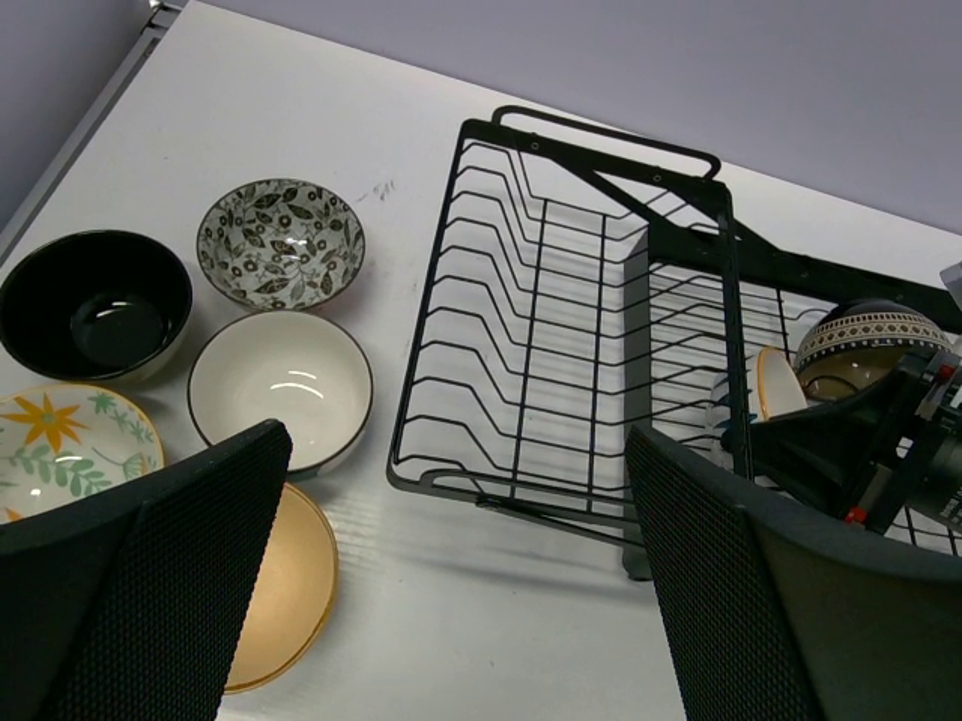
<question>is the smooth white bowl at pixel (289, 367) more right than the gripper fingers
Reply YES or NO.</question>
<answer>NO.</answer>
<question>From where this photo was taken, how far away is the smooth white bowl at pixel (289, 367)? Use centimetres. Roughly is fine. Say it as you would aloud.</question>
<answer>Forty-two centimetres.</answer>
